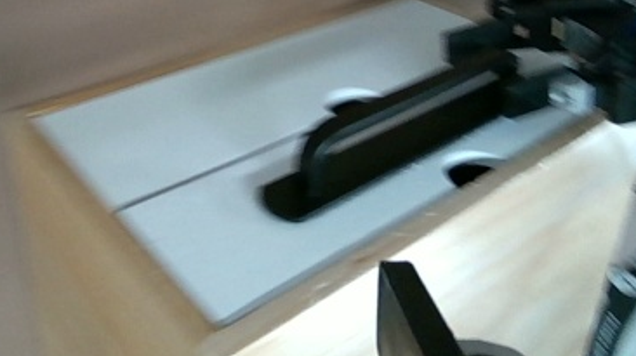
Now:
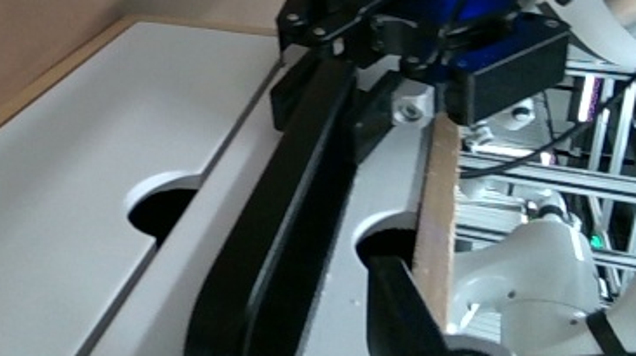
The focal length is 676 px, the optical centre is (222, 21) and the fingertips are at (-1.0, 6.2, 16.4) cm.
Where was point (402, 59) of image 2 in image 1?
[574, 58]
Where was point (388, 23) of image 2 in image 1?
[571, 26]
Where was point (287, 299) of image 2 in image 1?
[375, 161]
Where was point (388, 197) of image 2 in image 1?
[495, 146]
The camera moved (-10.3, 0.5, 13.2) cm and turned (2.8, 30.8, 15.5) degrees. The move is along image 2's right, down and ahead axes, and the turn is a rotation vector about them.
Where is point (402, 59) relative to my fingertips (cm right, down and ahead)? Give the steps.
In image 1: (574, 58)
Lens distortion: small
Without the rotation = (574, 58) rotated by (-2.8, -30.8, -15.5) degrees = (189, 47)
Disparity in x = 189 - 402 = -213 px
Pixels from centre = 189 - 222 = -33 px
Depth = (focal length * move right - pixels from centre * move ahead) / disparity = (676 * (-10.3) - (-33) * 13.2) / (-213) = (-6962.8 - (-435.6)) / (-213) = -6527.2 / (-213) = 30.6 cm
Right of the camera = (x - centre x) * depth / focal length = (402 - 222) * 30.6 / 676 = 8.1 cm
Down from the camera = (y - centre y) * depth / focal length = (59 - 21) * 30.6 / 676 = 1.7 cm
Offset = (right, down, depth) - fingertips = (8.1, 1.7, 30.6) - (-1.0, 6.2, 16.4) = (9.1, -4.5, 14.2) cm
If I closed now, would that point be between the fingertips? no
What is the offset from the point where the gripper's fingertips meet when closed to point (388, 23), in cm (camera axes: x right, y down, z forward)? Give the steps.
In image 1: (571, 26)
Lens distortion: small
Without the rotation = (571, 26) rotated by (-2.8, -30.8, -15.5) degrees = (179, 20)
Disparity in x = 179 - 388 = -209 px
Pixels from centre = 179 - 222 = -43 px
Depth = (focal length * move right - pixels from centre * move ahead) / disparity = (676 * (-10.3) - (-43) * 13.2) / (-209) = (-6962.8 - (-567.6)) / (-209) = -6395.2 / (-209) = 30.6 cm
Right of the camera = (x - centre x) * depth / focal length = (388 - 222) * 30.6 / 676 = 7.5 cm
Down from the camera = (y - centre y) * depth / focal length = (23 - 21) * 30.6 / 676 = 0.1 cm
Offset = (right, down, depth) - fingertips = (7.5, 0.1, 30.6) - (-1.0, 6.2, 16.4) = (8.5, -6.1, 14.2) cm
If I closed now, would that point be between the fingertips? no
